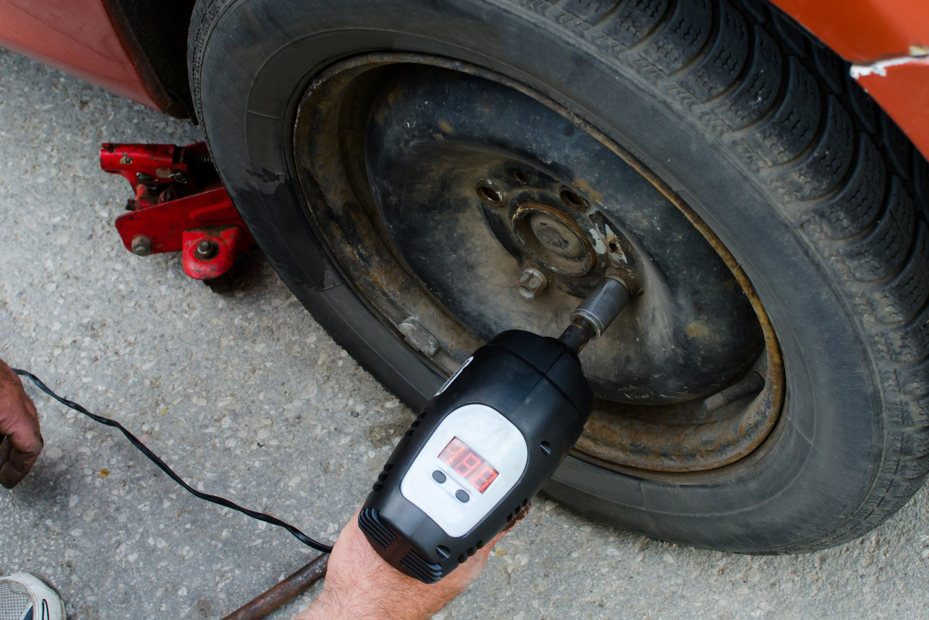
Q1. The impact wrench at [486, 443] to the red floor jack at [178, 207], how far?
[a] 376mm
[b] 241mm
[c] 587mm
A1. a

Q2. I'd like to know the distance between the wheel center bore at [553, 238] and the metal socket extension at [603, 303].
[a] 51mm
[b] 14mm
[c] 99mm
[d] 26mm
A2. a

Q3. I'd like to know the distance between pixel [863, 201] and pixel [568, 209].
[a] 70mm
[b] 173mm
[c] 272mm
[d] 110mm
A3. b

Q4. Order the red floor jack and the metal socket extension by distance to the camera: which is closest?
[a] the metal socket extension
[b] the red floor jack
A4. a

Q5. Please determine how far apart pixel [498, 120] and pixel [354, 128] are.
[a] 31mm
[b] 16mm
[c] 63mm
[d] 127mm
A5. d

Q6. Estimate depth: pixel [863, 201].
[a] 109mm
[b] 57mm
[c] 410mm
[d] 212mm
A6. c

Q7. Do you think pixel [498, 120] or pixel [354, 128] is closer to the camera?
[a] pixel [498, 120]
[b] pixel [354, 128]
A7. a

